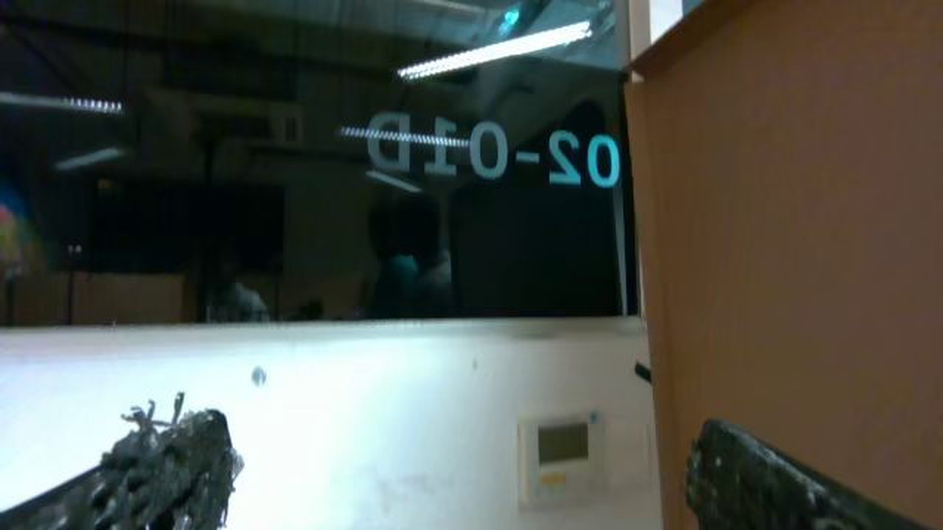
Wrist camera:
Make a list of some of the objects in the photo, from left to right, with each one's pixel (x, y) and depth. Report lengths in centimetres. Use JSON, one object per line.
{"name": "dark glass window", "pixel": [168, 161], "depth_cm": 58.4}
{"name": "white wall thermostat", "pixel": [560, 457], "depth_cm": 68.4}
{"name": "brown cardboard box", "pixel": [789, 162], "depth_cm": 55.4}

